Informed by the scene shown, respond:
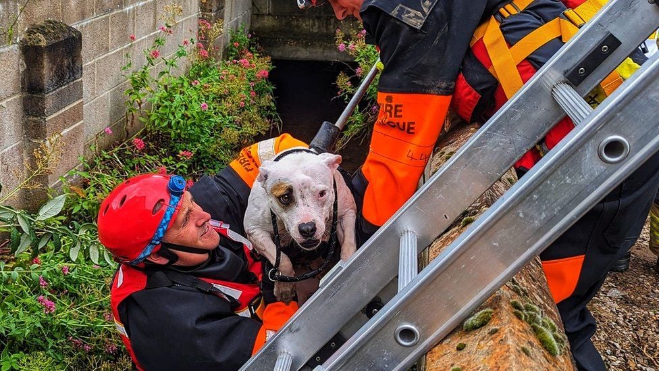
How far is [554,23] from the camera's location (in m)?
2.49

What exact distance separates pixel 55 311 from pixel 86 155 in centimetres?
205

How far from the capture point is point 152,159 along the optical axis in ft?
20.8

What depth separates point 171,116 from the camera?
6594 mm

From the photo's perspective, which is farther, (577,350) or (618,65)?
(577,350)

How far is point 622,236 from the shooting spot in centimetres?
260

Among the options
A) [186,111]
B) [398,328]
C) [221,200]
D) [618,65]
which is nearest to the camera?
[398,328]

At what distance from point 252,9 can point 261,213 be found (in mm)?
7439

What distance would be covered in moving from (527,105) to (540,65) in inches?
18.3

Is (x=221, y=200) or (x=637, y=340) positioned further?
(x=637, y=340)

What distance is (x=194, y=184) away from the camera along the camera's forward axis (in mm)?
3822

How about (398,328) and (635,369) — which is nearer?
(398,328)

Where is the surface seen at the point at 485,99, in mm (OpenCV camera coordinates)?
(639, -352, 2666)

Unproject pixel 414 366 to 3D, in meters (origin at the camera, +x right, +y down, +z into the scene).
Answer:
(0.37, 0.78, 2.80)

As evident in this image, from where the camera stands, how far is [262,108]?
29.1 feet

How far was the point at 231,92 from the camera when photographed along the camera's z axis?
24.8ft

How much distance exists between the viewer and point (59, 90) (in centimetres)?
478

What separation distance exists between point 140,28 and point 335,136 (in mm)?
3436

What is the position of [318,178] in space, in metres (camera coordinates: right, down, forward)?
(-0.06, -0.04, 3.29)

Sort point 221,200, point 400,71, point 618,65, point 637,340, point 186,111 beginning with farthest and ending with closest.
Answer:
point 186,111 > point 637,340 > point 221,200 > point 400,71 > point 618,65

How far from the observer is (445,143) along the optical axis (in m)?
2.99

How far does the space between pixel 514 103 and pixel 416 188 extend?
82 cm

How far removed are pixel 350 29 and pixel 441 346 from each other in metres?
8.51
